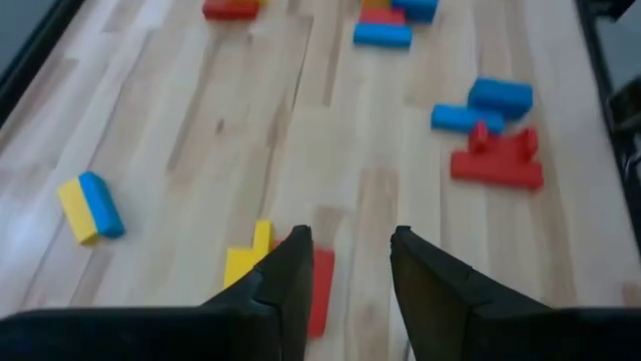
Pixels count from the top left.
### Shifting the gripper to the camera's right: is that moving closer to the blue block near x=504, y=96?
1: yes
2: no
1

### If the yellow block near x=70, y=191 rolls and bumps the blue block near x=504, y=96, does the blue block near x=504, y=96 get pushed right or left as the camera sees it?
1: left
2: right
2

